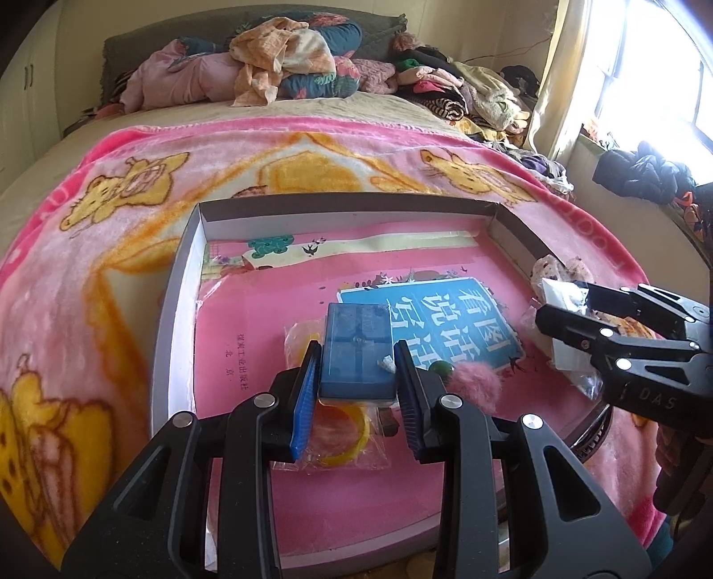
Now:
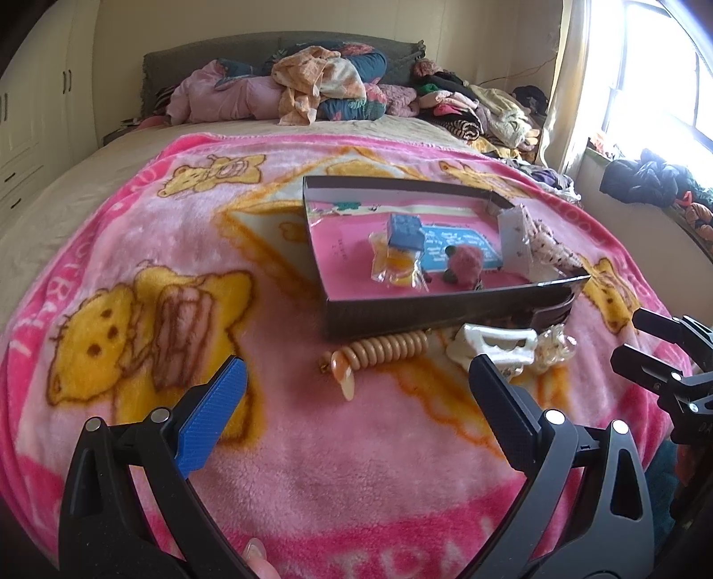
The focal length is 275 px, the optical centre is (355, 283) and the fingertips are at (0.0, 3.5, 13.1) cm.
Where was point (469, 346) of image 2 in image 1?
out of view
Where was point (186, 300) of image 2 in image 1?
[48, 460]
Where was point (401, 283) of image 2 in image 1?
[334, 463]
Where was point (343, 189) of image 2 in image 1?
[265, 218]
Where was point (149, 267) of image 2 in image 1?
[23, 375]
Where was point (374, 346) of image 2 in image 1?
out of view
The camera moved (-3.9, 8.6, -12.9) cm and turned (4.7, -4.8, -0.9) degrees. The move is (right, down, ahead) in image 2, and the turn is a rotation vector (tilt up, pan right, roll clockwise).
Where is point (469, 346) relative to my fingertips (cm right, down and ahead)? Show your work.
Match in image 1: out of view, so can't triangulate
Depth ≈ 16.7 cm
Right of the camera ≈ 7.5 cm
Down from the camera ≈ 4.1 cm
Offset = (right, down, depth) - fingertips = (7.5, 4.1, 16.7) - (0.0, 3.5, 13.1) = (7.5, 0.6, 3.6) cm
Would closing now pinch that exact spot? no
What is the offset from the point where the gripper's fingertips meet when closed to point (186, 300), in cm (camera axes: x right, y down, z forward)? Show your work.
Match in image 1: (48, 460)
Lens distortion: too large to triangulate
Depth ≈ 18.1 cm
Right of the camera ≈ -12.9 cm
Down from the camera ≈ 1.3 cm
Offset = (right, down, depth) - fingertips = (-12.9, 1.3, 18.1) - (0.0, 3.5, 13.1) = (-12.9, -2.2, 5.0) cm
Would closing now pinch that exact spot? no
